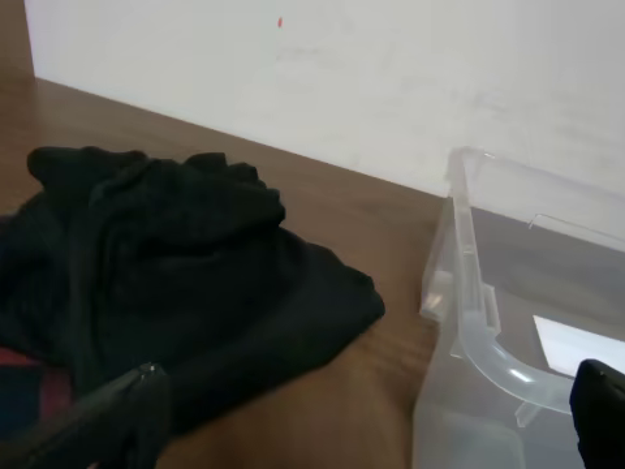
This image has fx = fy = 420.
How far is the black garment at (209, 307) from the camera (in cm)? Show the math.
Actual span ≈ 22.3 cm
Edges: (30, 200), (310, 368)
Span in pixels = √((310 - 30)² + (368 - 200)²) = 327 px
Distance from the camera = focal length × actual span / span in pixels = 420 × 22.3 / 327 = 28.6 cm
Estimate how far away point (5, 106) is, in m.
0.528
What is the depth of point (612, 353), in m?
0.410
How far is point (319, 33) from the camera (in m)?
0.545
